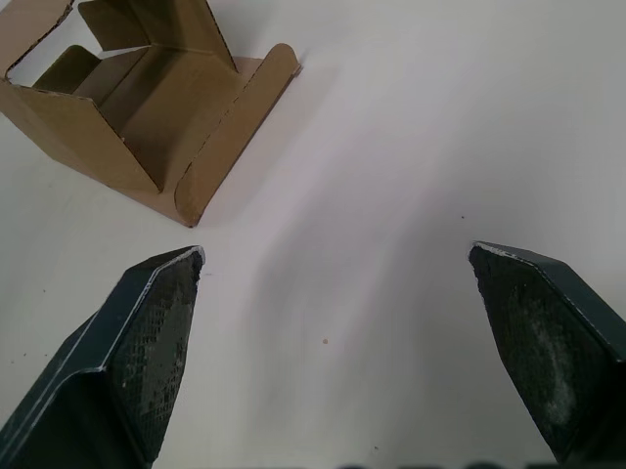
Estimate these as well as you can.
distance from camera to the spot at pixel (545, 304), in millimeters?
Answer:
70 millimeters
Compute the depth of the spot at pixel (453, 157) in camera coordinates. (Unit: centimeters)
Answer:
14.4 centimeters
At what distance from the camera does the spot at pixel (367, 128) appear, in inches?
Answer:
6.5 inches
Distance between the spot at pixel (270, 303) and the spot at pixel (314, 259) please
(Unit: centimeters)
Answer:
2.3 centimeters
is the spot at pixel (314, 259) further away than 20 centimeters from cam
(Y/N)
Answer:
N
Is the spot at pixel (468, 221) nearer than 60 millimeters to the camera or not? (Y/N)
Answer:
N
